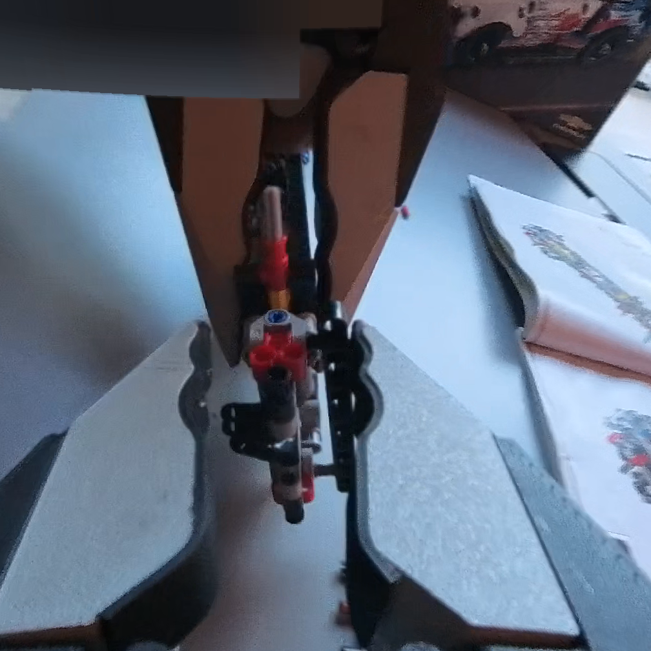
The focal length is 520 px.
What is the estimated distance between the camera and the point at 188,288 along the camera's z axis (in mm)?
306

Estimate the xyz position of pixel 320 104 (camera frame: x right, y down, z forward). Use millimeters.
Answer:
(-3, -71, 177)

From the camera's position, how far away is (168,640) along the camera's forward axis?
0.219ft

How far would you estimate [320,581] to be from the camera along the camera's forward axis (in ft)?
0.644

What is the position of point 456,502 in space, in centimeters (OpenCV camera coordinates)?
(2.0, 2.8, 8.0)

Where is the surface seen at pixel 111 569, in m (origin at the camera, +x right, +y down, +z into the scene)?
(-0.029, 0.033, 0.064)

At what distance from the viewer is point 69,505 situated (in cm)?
7.4

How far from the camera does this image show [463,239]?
0.465 metres

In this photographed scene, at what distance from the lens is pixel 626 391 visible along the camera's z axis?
35.4 cm

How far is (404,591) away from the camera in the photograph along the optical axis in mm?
66

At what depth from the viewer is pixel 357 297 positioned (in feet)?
0.625

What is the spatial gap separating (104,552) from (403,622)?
0.042 meters

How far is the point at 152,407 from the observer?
0.317 feet

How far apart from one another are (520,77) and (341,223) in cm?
72.2
